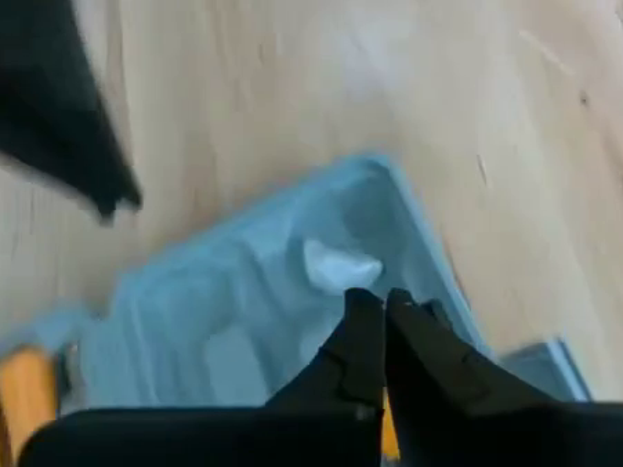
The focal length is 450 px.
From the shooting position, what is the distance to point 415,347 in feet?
0.241

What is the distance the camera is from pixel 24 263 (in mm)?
225

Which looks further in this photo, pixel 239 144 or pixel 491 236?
pixel 239 144

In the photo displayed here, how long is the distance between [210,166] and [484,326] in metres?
0.132

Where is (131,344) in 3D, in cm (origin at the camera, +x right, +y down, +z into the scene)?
(-6.8, 4.2, 17.5)

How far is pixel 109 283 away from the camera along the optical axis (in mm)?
207

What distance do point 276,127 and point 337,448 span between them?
0.176 metres

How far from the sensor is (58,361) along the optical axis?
0.185 meters

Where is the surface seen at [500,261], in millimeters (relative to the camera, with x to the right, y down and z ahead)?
(68, 10, 157)

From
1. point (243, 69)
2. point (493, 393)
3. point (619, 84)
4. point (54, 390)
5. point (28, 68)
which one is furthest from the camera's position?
point (243, 69)

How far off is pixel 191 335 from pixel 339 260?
69mm

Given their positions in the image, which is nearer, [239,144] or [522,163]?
[522,163]

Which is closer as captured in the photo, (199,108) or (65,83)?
(65,83)

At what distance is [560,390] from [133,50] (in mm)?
239

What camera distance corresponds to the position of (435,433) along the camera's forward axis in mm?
63

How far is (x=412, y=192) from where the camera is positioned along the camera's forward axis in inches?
6.72

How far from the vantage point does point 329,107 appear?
0.628 ft

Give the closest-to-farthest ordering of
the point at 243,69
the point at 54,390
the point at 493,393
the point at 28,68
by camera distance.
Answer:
1. the point at 493,393
2. the point at 28,68
3. the point at 54,390
4. the point at 243,69

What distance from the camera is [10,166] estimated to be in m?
0.244

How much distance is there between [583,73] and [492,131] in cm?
4.0

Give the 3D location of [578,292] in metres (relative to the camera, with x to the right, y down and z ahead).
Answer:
(0.091, 0.020, 0.147)

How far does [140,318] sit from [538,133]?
16.8 centimetres

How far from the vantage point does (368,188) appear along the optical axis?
6.79 inches
